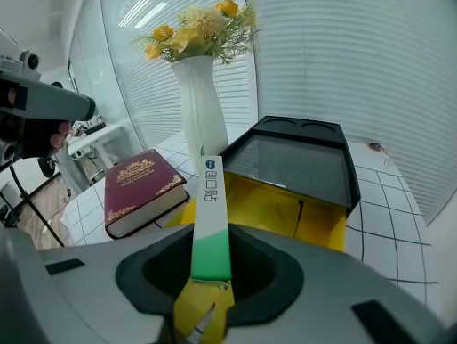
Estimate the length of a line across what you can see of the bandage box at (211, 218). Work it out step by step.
Real span: about 2.4 cm
Edges: (195, 218), (227, 218)
Span in the image = 227 - 195 = 32 px
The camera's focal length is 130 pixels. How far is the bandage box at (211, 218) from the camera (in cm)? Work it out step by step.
Distance from the camera = focal length * real span / span in the image = 130 * 2.4 / 32 = 9.8 cm
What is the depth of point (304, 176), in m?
0.17
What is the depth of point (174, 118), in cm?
78.5
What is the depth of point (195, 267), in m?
0.07
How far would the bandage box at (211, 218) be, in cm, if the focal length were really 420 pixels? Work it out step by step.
Distance from the camera = focal length * real span / span in the image = 420 * 2.4 / 32 = 31.5 cm
